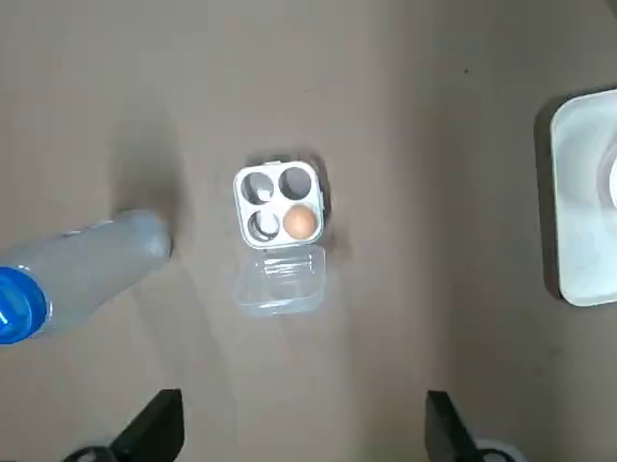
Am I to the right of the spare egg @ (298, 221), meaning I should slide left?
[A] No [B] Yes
B

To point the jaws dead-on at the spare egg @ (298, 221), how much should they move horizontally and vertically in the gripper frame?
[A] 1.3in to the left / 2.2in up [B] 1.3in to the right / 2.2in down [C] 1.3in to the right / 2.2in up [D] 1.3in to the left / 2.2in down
A

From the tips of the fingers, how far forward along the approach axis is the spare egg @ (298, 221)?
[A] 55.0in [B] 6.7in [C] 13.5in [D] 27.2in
C

